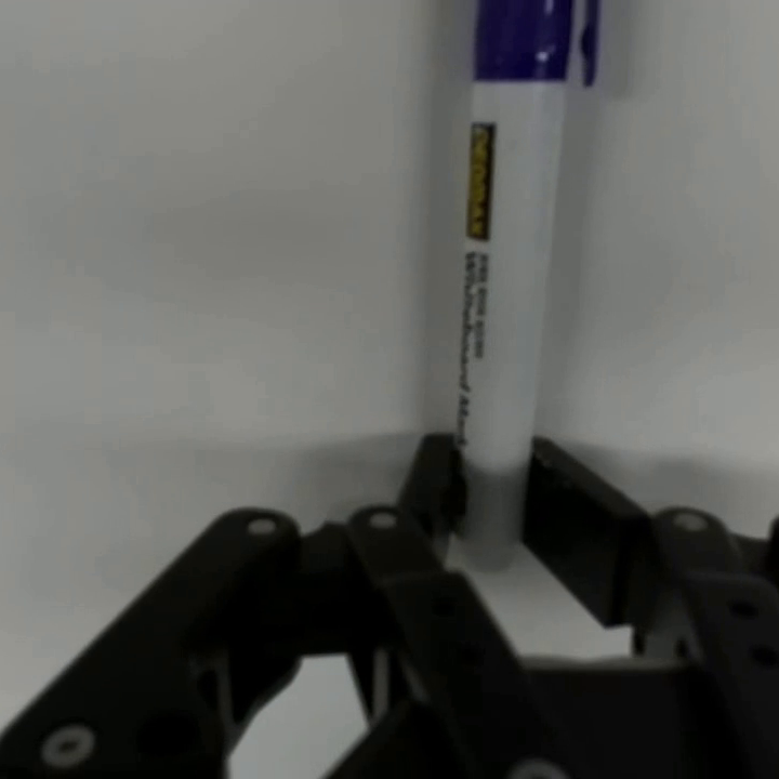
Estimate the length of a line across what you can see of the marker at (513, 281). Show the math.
Physical size: about 1.4 cm
Edges: (464, 279), (546, 284)
Size in pixels = sqrt((546 - 464)^2 + (284 - 279)^2) = 82 px
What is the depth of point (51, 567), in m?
0.181
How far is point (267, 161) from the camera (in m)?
0.147
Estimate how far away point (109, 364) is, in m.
0.162
